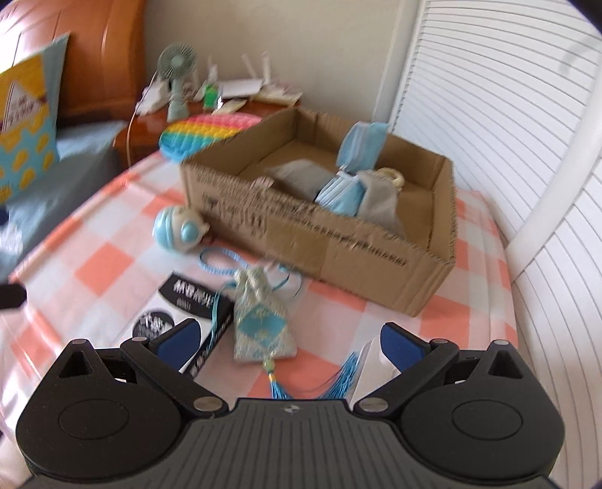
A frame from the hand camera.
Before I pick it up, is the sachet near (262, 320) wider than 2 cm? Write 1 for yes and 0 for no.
1
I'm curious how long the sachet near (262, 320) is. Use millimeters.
72 mm
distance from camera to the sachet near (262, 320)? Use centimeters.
21.1 cm
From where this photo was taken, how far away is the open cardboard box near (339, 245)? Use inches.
8.6 in
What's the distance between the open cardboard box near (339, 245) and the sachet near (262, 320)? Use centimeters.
8.4 cm
